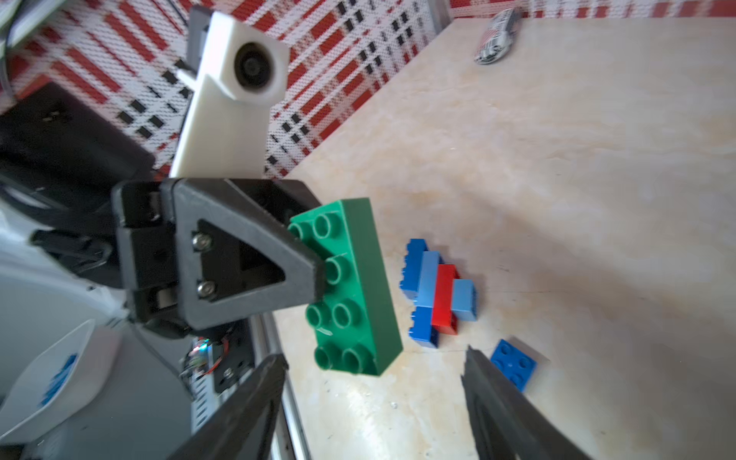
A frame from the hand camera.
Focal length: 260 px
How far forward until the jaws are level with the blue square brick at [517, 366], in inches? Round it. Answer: about 4 in
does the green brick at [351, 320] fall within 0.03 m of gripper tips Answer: yes
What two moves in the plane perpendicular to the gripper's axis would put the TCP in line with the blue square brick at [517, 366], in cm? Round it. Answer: right by 13 cm / down by 12 cm
